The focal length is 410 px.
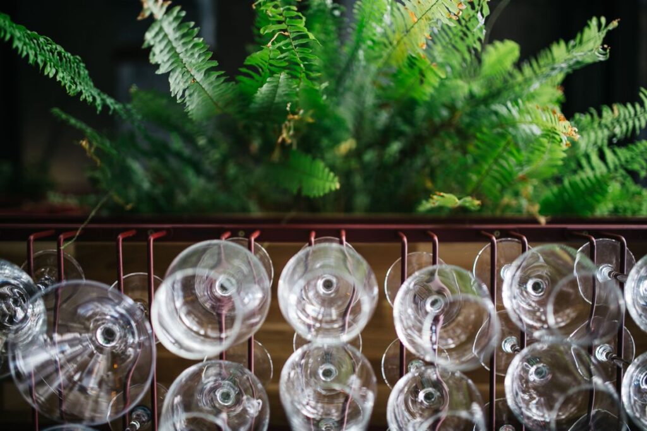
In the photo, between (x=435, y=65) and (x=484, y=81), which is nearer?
(x=435, y=65)

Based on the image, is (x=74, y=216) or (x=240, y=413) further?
(x=74, y=216)

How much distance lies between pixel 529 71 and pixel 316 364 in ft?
2.10

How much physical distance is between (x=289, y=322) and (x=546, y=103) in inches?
25.3

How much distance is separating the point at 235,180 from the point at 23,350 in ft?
1.86

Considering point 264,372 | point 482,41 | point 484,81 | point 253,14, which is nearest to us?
point 264,372

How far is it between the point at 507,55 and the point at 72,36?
210 cm

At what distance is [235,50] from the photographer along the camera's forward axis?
1700 mm

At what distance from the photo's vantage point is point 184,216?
0.69 meters

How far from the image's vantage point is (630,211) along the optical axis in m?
0.76

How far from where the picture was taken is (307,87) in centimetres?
58

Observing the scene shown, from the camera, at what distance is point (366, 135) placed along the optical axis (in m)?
0.90

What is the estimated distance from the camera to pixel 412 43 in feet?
1.99

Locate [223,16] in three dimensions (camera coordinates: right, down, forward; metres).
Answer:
(-0.42, -0.83, 1.71)

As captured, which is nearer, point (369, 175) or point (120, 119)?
point (120, 119)

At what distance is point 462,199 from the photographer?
0.58 meters

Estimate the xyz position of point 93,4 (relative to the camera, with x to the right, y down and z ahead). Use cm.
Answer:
(-117, -108, 209)

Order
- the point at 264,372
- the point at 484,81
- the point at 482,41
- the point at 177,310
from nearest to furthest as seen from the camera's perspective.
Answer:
the point at 177,310 < the point at 264,372 < the point at 482,41 < the point at 484,81

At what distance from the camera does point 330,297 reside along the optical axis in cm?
50

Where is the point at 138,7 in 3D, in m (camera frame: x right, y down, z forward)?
(-1.18, -1.33, 2.62)

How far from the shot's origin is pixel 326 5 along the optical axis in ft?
2.04

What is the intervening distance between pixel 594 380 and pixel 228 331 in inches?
18.0

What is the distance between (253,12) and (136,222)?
1.25 meters
